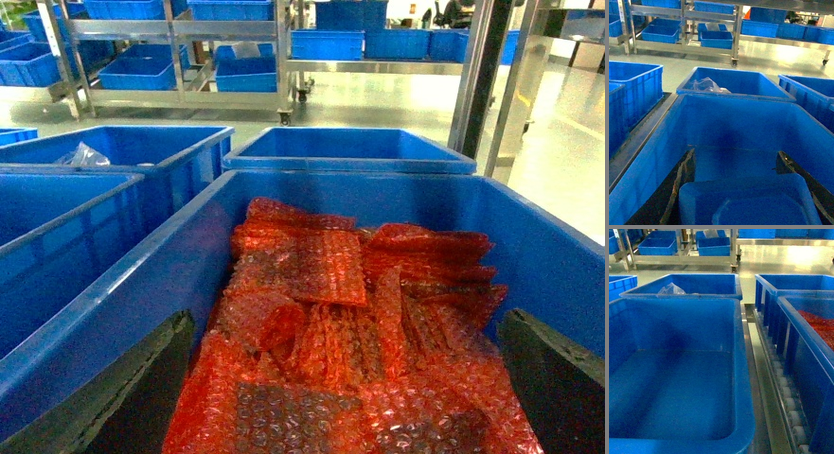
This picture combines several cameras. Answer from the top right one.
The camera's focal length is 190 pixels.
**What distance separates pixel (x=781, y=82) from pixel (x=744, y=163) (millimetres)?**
About 586 mm

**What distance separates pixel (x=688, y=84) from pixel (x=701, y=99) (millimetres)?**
About 161 mm

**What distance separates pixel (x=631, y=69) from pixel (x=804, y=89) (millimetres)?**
About 816 mm

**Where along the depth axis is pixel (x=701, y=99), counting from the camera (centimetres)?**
About 50.9 cm

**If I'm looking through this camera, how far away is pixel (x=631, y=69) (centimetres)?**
About 95.7 cm

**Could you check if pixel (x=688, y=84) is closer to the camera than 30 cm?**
No

